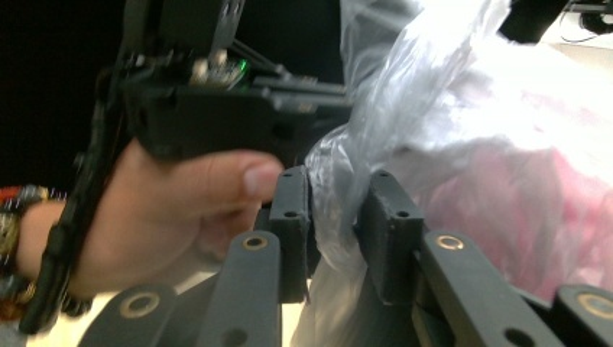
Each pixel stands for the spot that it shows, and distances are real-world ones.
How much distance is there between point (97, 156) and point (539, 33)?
1847 mm

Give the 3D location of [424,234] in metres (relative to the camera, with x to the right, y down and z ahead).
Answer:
(0.028, 0.015, 0.074)

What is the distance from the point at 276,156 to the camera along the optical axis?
13.1 centimetres

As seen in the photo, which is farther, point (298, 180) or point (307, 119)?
point (307, 119)

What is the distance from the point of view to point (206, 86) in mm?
123

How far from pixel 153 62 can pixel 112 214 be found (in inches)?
2.70

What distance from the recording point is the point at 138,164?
0.432 feet

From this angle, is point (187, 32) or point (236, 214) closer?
point (187, 32)

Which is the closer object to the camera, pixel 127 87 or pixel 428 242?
pixel 428 242

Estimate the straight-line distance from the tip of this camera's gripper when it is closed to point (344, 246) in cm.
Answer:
2.1

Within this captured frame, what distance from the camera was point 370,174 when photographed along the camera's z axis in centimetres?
9.3

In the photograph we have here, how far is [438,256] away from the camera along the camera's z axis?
0.064 m

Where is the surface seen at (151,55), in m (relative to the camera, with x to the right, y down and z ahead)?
(-0.062, -0.047, 0.125)

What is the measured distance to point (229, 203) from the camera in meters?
0.132

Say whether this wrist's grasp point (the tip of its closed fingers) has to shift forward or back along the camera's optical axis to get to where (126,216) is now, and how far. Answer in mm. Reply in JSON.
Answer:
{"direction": "forward", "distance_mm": 24}

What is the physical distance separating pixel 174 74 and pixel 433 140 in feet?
0.340

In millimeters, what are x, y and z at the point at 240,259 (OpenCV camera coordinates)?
(-13, 17, 63)

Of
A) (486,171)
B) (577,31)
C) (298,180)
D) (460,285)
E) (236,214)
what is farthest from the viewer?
(577,31)

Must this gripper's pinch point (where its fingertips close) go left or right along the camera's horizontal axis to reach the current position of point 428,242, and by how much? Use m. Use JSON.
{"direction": "right", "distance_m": 0.019}

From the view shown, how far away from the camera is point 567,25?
5.431ft

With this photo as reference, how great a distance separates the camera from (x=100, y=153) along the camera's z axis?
0.135 m

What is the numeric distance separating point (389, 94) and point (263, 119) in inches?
1.94

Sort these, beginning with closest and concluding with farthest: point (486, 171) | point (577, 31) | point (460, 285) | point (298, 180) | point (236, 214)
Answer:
point (460, 285)
point (298, 180)
point (486, 171)
point (236, 214)
point (577, 31)

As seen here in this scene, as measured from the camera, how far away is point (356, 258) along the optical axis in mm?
105

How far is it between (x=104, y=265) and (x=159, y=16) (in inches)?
4.36

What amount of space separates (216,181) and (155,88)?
41 millimetres

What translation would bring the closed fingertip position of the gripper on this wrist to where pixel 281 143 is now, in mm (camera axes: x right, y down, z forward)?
(-19, -18, 17)
